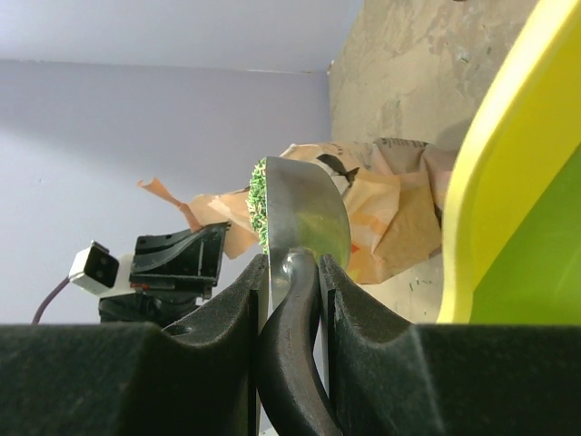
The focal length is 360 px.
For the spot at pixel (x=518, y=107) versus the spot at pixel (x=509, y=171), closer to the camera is the spot at pixel (x=518, y=107).
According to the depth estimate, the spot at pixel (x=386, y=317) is 8.2 centimetres from the camera.
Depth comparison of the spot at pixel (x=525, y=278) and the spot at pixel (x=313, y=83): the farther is the spot at pixel (x=313, y=83).
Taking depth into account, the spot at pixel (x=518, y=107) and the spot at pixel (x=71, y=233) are 93.9 centimetres apart.
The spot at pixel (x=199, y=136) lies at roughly 88.1 centimetres from the camera.
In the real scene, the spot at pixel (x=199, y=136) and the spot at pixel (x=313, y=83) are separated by 32.7 centimetres, point to point.
